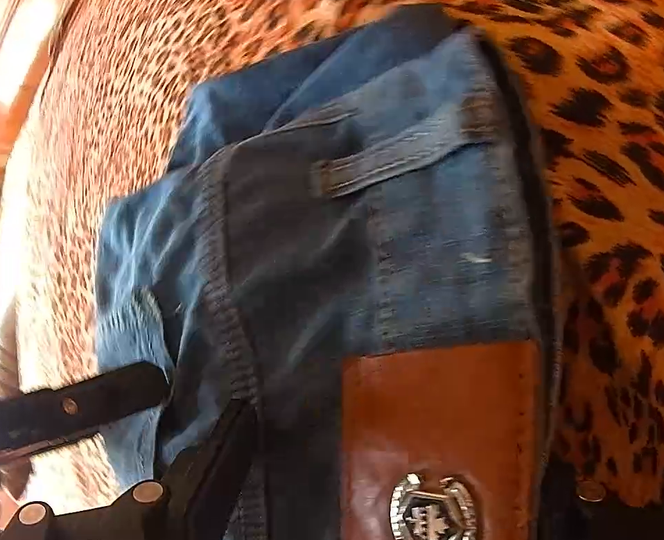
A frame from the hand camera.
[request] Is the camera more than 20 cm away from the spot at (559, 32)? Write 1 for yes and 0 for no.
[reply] 0
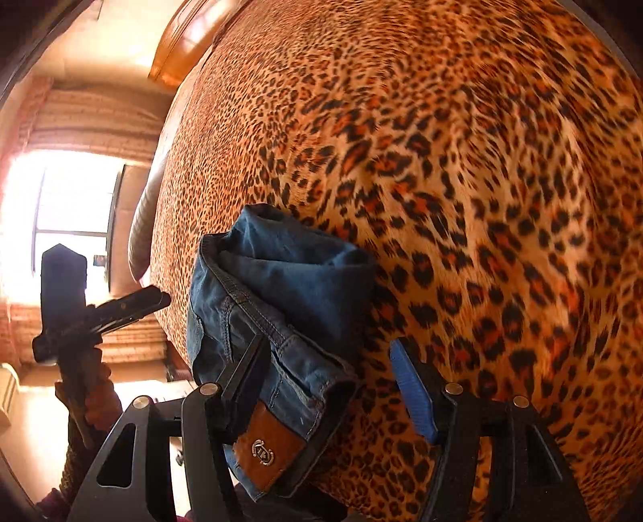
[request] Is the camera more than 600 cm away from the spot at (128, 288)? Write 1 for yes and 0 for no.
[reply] 0
